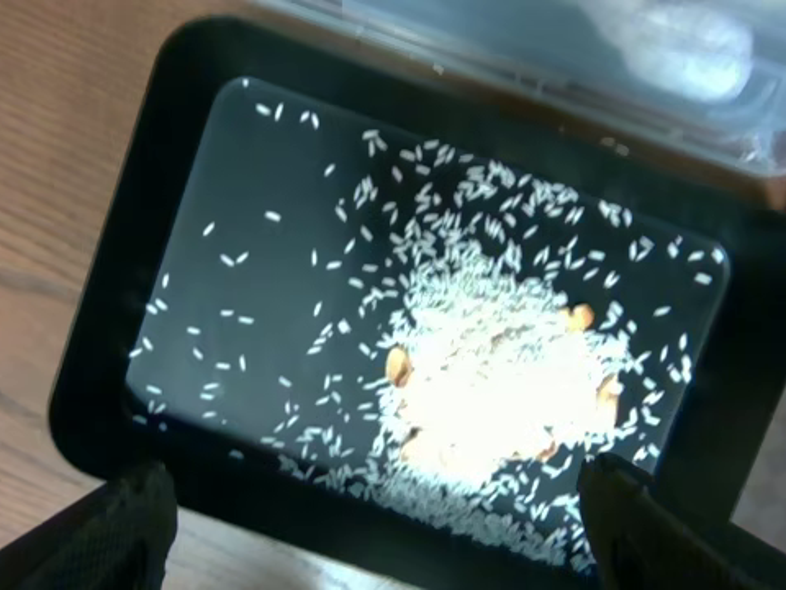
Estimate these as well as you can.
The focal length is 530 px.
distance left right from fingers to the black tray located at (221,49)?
Left 61 millimeters

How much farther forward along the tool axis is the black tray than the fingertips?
168 millimeters

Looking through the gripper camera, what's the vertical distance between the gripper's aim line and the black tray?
Up 67 millimeters

